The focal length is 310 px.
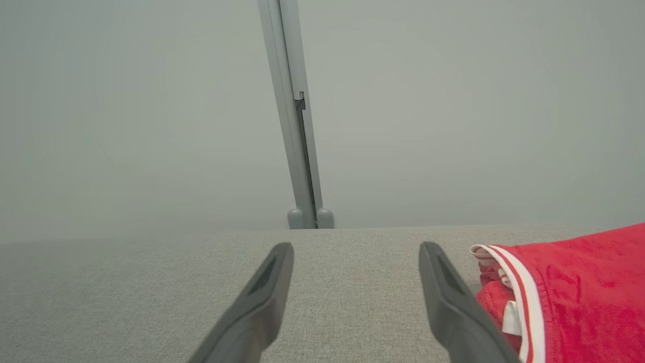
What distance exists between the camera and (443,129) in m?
0.65

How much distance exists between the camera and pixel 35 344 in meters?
0.27

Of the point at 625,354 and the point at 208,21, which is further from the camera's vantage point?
the point at 208,21

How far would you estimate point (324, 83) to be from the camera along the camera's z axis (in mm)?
661

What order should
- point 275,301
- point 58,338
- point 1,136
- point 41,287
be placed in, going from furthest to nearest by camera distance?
point 1,136 → point 41,287 → point 58,338 → point 275,301

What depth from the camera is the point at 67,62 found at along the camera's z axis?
727 millimetres

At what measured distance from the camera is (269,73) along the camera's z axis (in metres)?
0.68

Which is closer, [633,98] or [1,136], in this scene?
[633,98]

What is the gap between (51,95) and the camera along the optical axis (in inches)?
29.98

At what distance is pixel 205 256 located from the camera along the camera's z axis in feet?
1.28

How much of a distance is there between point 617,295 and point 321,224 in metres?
0.64

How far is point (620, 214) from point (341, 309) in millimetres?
781

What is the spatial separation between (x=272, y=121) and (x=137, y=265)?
0.42 meters

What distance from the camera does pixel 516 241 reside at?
35.4 cm

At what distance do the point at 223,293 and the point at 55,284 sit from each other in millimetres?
220

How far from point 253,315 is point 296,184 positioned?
0.69 meters

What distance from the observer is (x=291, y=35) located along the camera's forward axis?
643mm

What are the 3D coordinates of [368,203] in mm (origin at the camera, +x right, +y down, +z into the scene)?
(109, 54, 747)

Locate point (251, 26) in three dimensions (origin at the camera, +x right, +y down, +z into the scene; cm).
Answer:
(-13.6, -29.5, 64.9)

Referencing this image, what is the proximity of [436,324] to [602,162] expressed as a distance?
791 millimetres

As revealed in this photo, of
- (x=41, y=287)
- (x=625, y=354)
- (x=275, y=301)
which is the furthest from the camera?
(x=41, y=287)

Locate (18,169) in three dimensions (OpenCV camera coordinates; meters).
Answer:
(-0.796, -0.029, 0.853)
